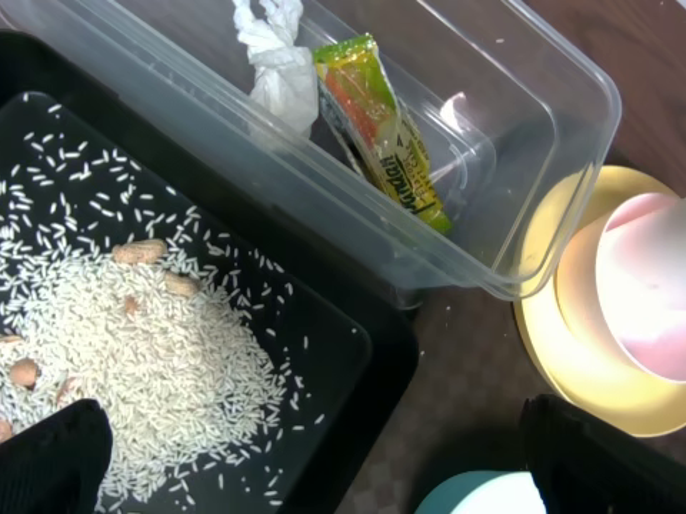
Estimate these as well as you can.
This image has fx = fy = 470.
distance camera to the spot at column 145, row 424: 9.0 inches.
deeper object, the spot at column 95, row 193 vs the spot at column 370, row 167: The spot at column 370, row 167.
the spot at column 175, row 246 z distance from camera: 9.8 inches.
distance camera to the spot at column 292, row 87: 10.0 inches.
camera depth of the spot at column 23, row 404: 8.3 inches.
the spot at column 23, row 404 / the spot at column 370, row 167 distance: 8.7 inches.
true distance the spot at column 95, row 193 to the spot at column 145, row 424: 4.9 inches.
